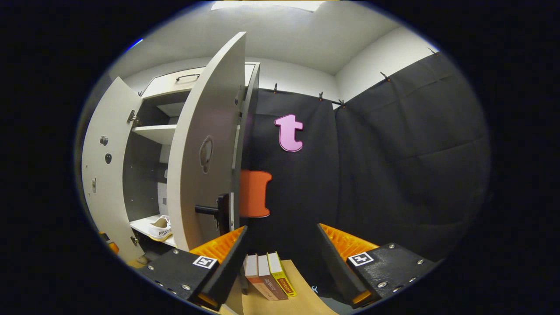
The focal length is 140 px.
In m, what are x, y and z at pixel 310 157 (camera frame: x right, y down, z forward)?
(0.193, -0.023, 0.889)

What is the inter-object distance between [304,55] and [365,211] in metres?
2.371

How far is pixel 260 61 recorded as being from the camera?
1557mm

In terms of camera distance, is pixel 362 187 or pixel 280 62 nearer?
pixel 362 187

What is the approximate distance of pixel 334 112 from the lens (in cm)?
106.9

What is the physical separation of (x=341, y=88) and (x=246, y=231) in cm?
218.4

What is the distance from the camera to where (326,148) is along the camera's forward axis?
91.7 centimetres

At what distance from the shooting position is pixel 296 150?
884 millimetres

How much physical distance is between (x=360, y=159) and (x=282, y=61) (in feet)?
6.538

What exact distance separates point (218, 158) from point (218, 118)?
0.245 feet

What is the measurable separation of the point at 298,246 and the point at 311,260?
192 mm

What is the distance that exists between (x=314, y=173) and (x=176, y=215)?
836mm

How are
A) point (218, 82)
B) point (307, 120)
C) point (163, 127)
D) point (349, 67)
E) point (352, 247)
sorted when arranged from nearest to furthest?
1. point (352, 247)
2. point (218, 82)
3. point (163, 127)
4. point (307, 120)
5. point (349, 67)

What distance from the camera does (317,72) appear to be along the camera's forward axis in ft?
5.508

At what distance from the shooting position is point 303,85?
1.554m

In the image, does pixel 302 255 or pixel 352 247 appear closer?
pixel 352 247

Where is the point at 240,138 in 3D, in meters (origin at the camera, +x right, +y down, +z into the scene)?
(-0.101, -0.065, 0.336)

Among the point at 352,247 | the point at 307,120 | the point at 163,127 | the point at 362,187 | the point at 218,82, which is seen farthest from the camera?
the point at 307,120

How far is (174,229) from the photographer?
89mm

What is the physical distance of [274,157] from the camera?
0.853 m

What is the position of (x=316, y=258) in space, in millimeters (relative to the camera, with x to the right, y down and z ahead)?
(251, 789, 749)

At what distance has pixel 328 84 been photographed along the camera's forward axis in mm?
1662

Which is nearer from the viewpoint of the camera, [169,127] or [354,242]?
[354,242]
